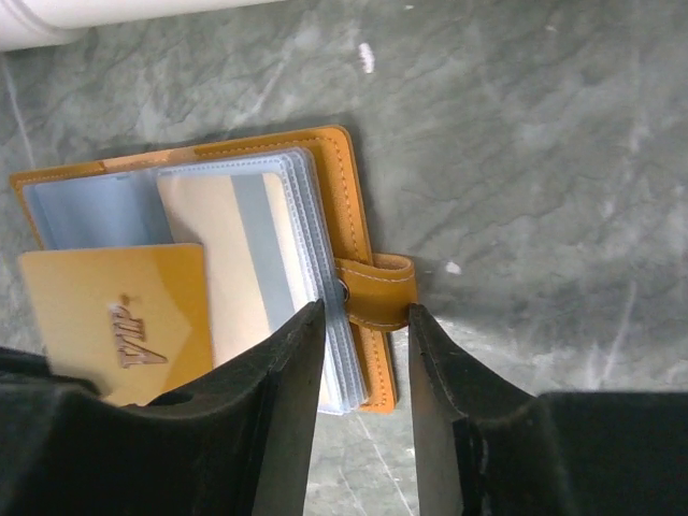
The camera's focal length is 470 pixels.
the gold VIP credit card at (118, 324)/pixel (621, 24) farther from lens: The gold VIP credit card at (118, 324)
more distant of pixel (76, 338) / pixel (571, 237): Pixel (76, 338)
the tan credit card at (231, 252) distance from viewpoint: 16.2 cm
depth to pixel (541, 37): 11.4 cm
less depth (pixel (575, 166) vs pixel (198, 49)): Pixel (575, 166)
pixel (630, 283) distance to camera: 12.4 cm
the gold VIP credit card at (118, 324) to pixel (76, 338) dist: 1.4 cm
